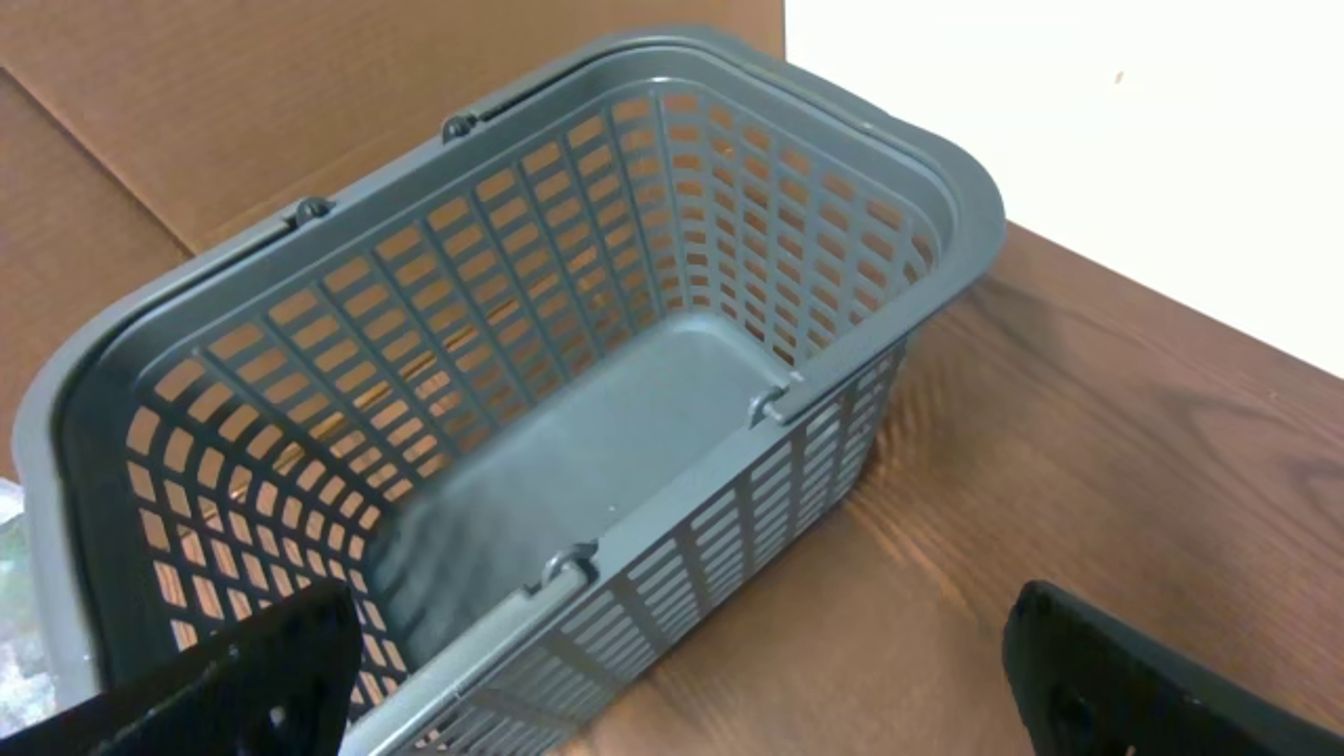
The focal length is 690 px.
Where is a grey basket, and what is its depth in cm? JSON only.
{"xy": [557, 343], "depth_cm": 55.5}
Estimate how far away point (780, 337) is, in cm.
55.7
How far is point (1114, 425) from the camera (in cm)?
53.3
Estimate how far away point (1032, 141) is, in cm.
60.8
